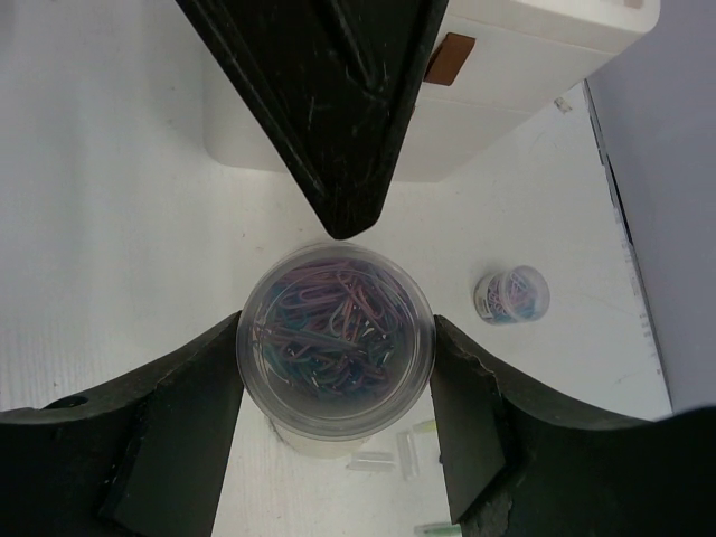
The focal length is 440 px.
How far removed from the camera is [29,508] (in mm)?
53

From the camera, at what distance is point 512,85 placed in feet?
1.060

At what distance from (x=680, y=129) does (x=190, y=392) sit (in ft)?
2.274

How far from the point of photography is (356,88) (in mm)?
89

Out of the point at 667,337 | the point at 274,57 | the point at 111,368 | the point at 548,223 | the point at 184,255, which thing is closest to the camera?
the point at 274,57

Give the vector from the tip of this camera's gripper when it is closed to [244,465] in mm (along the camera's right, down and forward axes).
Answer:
(-90, 145, 219)

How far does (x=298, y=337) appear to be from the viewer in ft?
0.415

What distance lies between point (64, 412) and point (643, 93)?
0.751 meters

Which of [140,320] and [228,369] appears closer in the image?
[228,369]

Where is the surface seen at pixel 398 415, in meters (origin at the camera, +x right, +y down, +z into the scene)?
(0.012, 0.042, 0.132)

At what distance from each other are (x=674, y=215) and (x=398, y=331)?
2.042ft

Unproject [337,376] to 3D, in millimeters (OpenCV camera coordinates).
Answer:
(-6, 30, 128)

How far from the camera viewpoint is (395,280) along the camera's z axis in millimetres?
136

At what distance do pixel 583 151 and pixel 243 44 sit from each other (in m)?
0.642

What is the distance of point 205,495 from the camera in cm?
10.3

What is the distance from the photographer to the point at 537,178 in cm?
56.7

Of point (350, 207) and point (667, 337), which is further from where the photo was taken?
point (667, 337)

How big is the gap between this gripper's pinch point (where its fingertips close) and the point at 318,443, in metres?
0.275

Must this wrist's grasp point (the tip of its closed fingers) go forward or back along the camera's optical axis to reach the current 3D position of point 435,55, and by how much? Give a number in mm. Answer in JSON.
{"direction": "forward", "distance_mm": 126}

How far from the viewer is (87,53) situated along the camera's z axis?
0.389m

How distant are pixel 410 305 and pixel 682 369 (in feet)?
2.075

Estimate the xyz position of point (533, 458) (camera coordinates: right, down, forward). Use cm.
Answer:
(2.5, 2.6, 6.1)

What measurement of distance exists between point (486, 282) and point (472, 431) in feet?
1.335

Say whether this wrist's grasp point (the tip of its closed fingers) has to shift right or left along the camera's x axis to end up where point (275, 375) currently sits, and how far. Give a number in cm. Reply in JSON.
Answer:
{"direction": "left", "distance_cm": 1.8}

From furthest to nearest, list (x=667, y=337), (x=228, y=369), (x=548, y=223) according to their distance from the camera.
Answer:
(x=667, y=337) → (x=548, y=223) → (x=228, y=369)

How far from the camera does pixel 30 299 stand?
1.101 ft

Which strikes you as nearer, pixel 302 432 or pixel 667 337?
pixel 302 432
